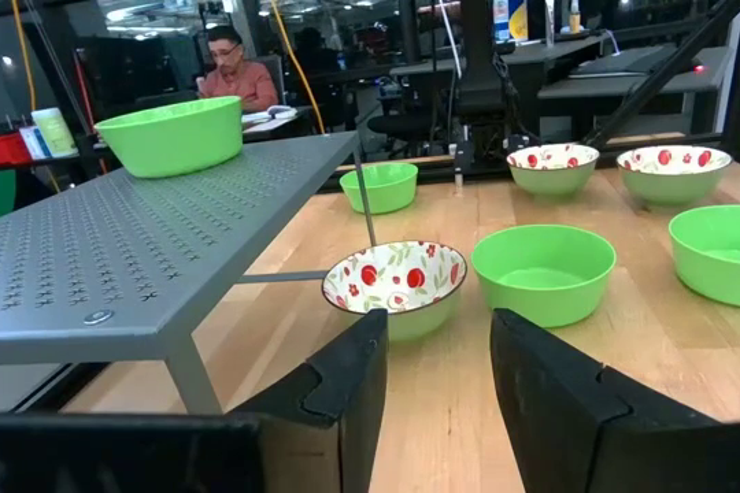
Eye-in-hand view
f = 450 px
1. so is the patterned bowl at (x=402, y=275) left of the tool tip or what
yes
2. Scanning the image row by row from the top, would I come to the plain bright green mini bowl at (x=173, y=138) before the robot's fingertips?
Yes.
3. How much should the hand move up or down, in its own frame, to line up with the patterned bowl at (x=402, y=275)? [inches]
The up/down offset of the patterned bowl at (x=402, y=275) from the tool axis, in the gripper's own frame, is 4 inches down.
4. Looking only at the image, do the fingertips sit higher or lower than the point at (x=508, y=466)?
In the image, the fingertips appear higher than the point at (x=508, y=466).
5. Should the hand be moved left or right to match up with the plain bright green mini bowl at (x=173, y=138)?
It's left for the plain bright green mini bowl at (x=173, y=138).
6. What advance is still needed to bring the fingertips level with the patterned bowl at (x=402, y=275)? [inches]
Approximately 12 inches.
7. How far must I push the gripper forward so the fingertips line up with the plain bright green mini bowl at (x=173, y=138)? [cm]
About 26 centimeters along the axis.
